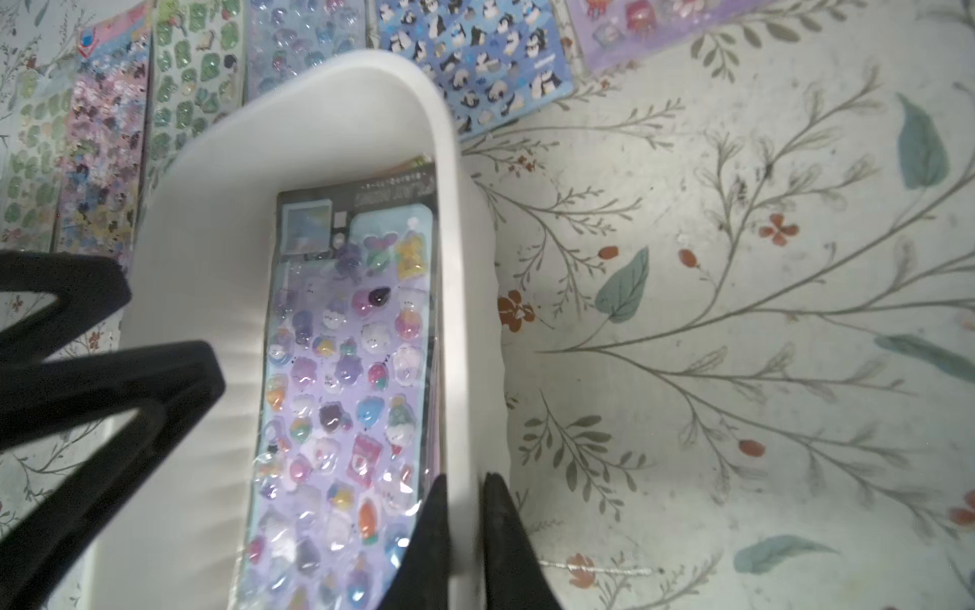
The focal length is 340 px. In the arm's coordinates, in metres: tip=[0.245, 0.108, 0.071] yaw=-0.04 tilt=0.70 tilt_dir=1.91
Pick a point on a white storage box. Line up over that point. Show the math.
White storage box: pixel (360, 115)
Where the gripper would land: (474, 494)
Offset right in the image ≈ -0.044 m
Offset up in the image ≈ 0.117 m
Image right, in the arm's axes = (cos(yaw), sin(yaw)) = (cos(-0.04), sin(-0.04)) = (0.999, -0.040)
Image up, in the arm's axes = (-sin(yaw), cos(yaw)) = (0.040, 0.999)
Move = offset right × image right + offset up × image up = -0.044 × (0.999, -0.040) + 0.117 × (0.040, 0.999) = (-0.039, 0.119) m
Target = tip + move = (0.245, 0.108) + (-0.039, 0.119) = (0.206, 0.227) m
Distance to move = √((-0.039)² + 0.119²) = 0.125 m
Lined up already (within 0.02 m)? 0.125 ≥ 0.02, so no
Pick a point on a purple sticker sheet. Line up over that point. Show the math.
Purple sticker sheet: pixel (621, 28)
Where the gripper would land: (474, 494)
Offset right in the image ≈ 0.055 m
Offset up in the image ≈ 0.181 m
Image right, in the arm's axes = (cos(yaw), sin(yaw)) = (cos(-0.04), sin(-0.04)) = (0.999, -0.040)
Image up, in the arm's axes = (-sin(yaw), cos(yaw)) = (0.040, 0.999)
Move = offset right × image right + offset up × image up = 0.055 × (0.999, -0.040) + 0.181 × (0.040, 0.999) = (0.062, 0.179) m
Target = tip + move = (0.245, 0.108) + (0.062, 0.179) = (0.307, 0.287) m
Distance to move = √(0.062² + 0.179²) = 0.189 m
Lined up already (within 0.02 m)? 0.189 ≥ 0.02, so no
